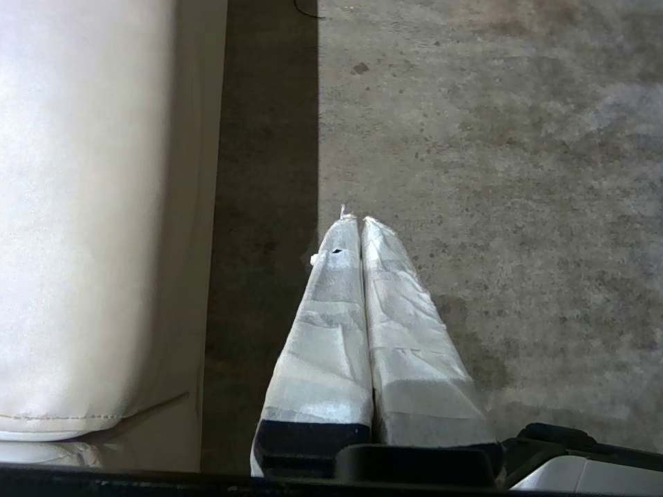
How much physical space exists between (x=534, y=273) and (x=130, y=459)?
1.994 feet

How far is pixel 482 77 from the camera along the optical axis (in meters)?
0.75

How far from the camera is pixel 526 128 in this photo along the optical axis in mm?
737

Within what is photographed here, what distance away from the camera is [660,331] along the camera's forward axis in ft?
2.24

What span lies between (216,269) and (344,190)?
0.23 metres

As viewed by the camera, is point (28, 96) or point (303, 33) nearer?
point (28, 96)

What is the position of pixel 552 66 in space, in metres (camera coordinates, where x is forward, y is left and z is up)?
(0.767, -0.371, 0.305)

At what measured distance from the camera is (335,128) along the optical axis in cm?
70.7

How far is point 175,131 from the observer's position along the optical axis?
0.25 m

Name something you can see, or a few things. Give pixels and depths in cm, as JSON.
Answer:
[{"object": "pale sofa", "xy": [25, 207], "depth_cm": 21.1}]

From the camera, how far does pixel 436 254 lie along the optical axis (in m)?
0.68

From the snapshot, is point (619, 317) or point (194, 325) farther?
point (619, 317)

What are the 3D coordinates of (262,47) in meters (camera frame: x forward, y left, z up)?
(0.726, 0.112, 0.324)

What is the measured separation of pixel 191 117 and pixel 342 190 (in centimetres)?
41.9

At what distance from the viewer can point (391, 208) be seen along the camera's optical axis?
27.05 inches

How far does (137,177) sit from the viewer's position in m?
0.23

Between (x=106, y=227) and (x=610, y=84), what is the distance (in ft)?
2.76

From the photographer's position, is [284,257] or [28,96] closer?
[28,96]
